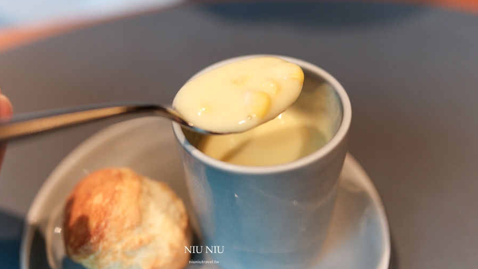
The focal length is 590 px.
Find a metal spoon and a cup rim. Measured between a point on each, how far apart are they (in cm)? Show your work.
Metal spoon: at (75, 118), depth ≈ 22.1 cm
Cup rim: at (283, 166), depth ≈ 23.0 cm
Gap in the image plane ≈ 8.2 cm
Depth gap = 23.0 − 22.1 = 0.9 cm
Straight-line distance = √(gap in the image plane² + depth gap²) = √(8.2² + 0.9²) = 8.2 cm
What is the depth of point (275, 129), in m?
0.30
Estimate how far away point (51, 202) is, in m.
0.31
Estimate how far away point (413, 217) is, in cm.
31.2
